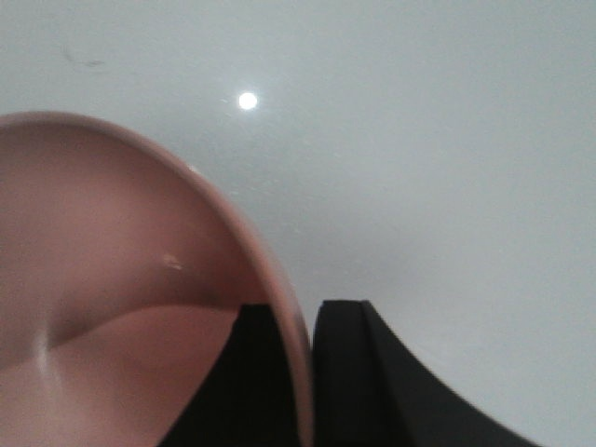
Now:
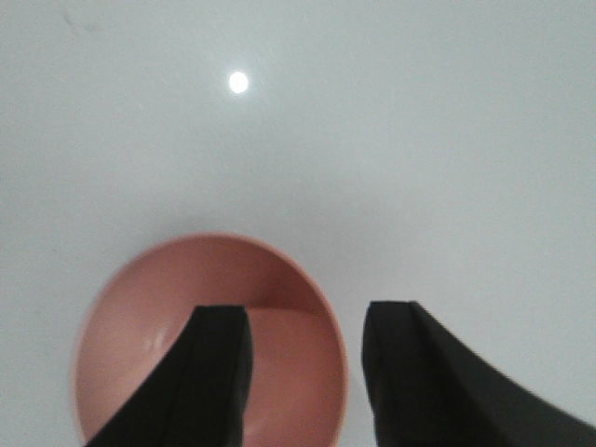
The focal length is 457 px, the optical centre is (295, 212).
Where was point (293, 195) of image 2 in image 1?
[317, 218]
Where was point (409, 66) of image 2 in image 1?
[430, 69]
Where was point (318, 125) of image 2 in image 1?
[338, 141]
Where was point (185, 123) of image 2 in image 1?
[195, 152]
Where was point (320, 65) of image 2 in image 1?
[334, 77]
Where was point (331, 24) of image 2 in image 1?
[341, 33]
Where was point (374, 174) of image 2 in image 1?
[404, 189]
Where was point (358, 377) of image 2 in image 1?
hidden
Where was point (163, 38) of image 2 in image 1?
[166, 65]
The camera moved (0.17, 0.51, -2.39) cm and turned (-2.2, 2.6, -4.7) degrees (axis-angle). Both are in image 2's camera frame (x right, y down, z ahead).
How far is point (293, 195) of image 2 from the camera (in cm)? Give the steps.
Same point in image 1: (317, 218)
Lens distortion: small
With the camera's turn undone = (317, 218) rotated by (2.2, -2.6, 4.7) degrees = (296, 201)
Disparity in y = 201 − 195 = 6 px, too small to triangulate
Estimated depth ≈ 28.8 cm
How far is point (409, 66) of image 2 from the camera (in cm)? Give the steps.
Same point in image 1: (430, 69)
Lens distortion: small
With the camera's turn undone = (430, 69) rotated by (2.2, -2.6, 4.7) degrees = (421, 62)
Disparity in x = 421 − 409 = 12 px
Pixels from centre = 421 − 295 = 126 px
Depth = (focal length × move right − pixels from centre × move ahead) / disparity = (457 × 0.17 − 126 × (-2.39)) / 12 = (77.69 − (-301.14)) / 12 = 378.83 / 12 = 31.6 cm
